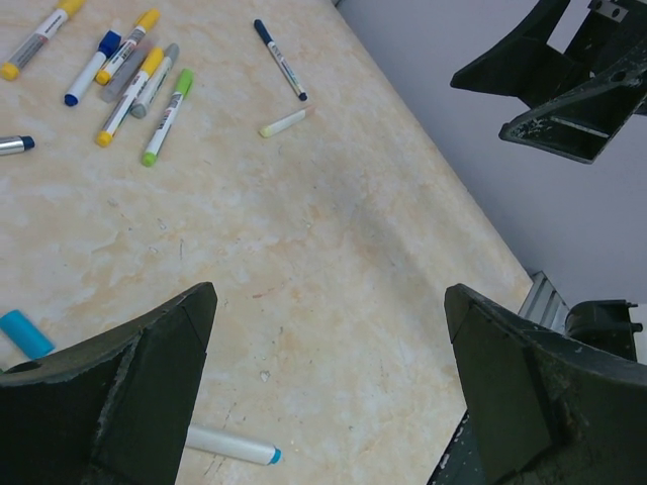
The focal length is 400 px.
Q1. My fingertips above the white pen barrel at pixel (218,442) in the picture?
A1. Yes.

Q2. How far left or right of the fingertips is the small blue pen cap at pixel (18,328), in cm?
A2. Close to 17.5 cm left.

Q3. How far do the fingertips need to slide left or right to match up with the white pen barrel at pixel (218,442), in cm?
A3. My estimate is 7.4 cm left.

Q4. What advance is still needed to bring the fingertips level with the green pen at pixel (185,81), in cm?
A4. 30.4 cm in the pointing direction.

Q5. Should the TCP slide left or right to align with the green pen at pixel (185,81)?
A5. Left!

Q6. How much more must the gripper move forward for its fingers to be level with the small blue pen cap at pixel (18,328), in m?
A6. About 0.021 m along the axis.

